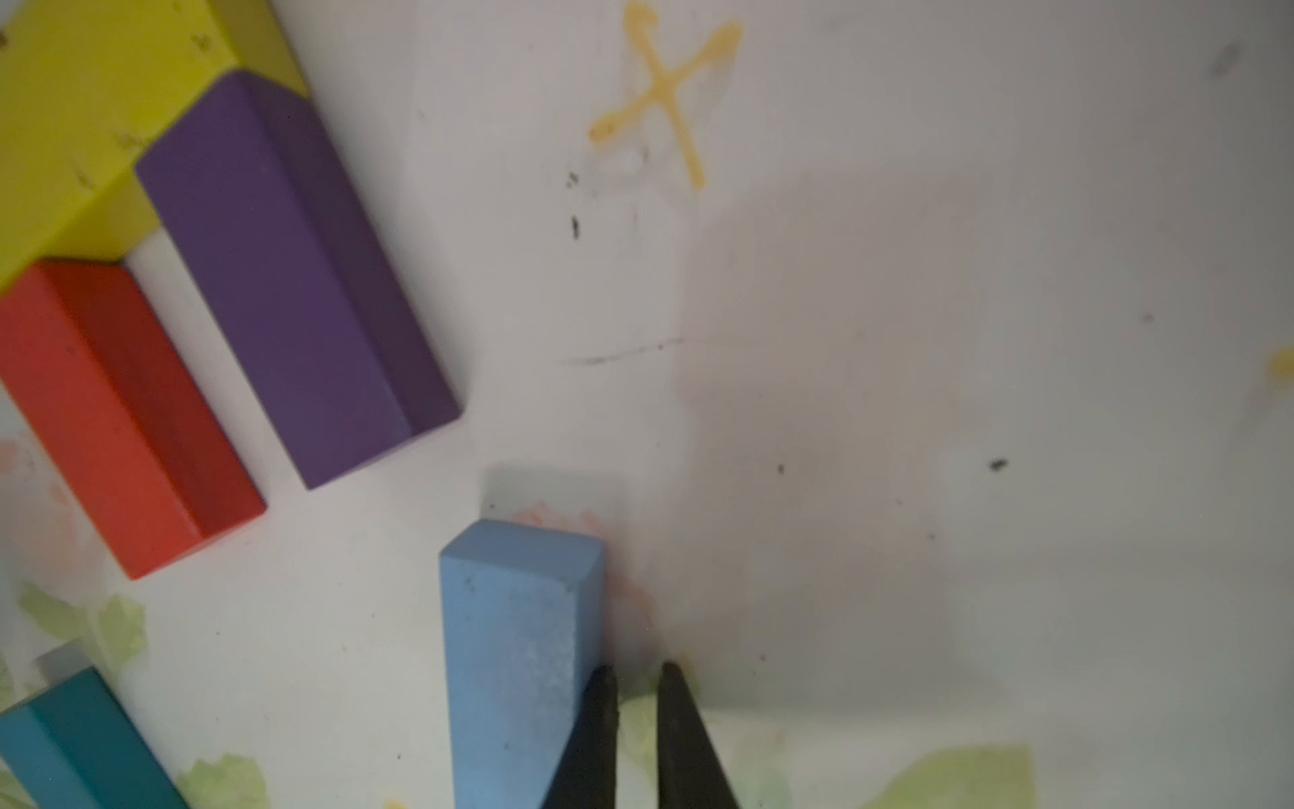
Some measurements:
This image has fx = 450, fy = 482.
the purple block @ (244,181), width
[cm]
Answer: About 3.0 cm.
